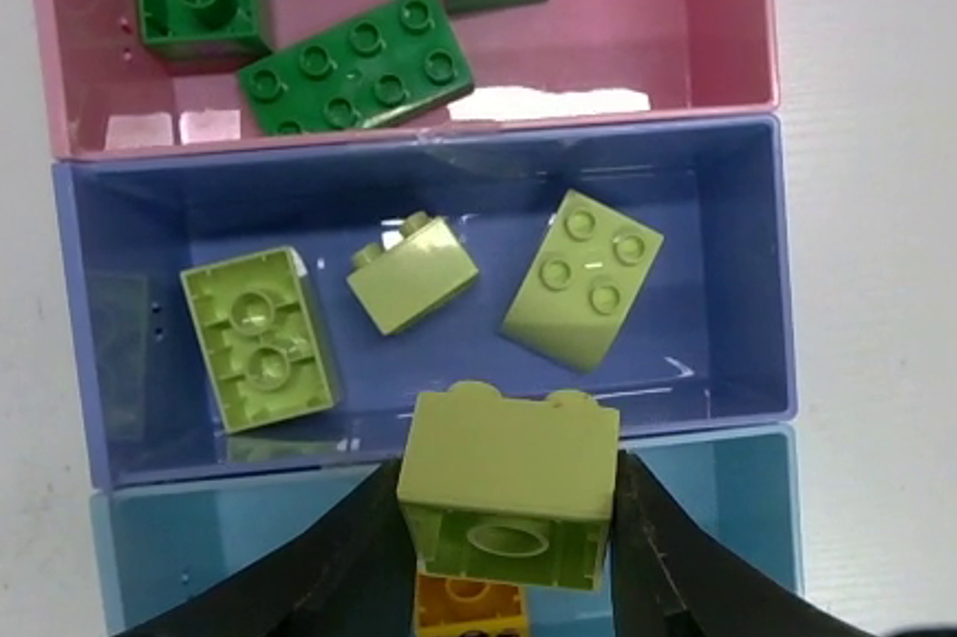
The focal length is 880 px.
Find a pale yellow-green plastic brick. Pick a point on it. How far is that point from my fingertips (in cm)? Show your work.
Where the fingertips would meet: at (514, 476), depth ≈ 14.9 cm
Pale yellow-green plastic brick: at (508, 477), depth ≈ 12.8 cm
Forward = object depth - fingertip depth = 12.8 - 14.9 = -2.1 cm
Right of the fingertips ≈ 0.0 cm
Down from the fingertips ≈ -0.2 cm
Straight-line distance = √(forward² + right² + down²) = √((-2.1)² + 0.0² + (-0.2)²) = 2.1 cm
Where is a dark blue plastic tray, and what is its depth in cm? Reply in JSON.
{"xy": [700, 358], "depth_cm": 28.0}
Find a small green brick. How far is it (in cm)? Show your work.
Pixel: (259, 322)
Opposite edges: (239, 259), (286, 420)
Size in pixels = √((286 - 239)² + (420 - 259)²) = 168 px
Physical size ≈ 4.7 cm
Depth = focal length × physical size / size in pixels = 880 × 4.7 / 168 = 24.6 cm
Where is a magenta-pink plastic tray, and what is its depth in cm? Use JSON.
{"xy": [656, 25], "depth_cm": 26.9}
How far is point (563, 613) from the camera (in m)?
0.28
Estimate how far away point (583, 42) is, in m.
0.27
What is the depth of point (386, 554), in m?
0.12
